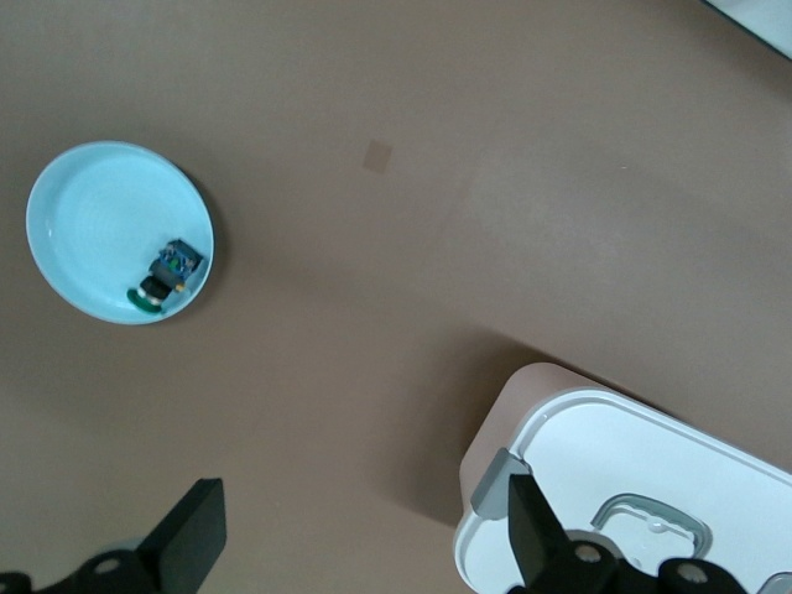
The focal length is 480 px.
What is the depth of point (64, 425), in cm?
55.6
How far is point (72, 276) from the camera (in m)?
0.506
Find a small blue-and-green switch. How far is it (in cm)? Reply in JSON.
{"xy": [171, 269], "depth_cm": 48.6}
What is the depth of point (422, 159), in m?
0.498
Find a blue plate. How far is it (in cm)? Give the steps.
Position in the image: (87, 210)
Endpoints: (81, 309), (158, 155)
Span in the image = √((158 - 81)² + (309 - 155)²) = 172 px
Physical span ≈ 18.4 cm
Distance from the camera = focal length · physical span / span in the image = 480 · 18.4 / 172 = 51.3 cm
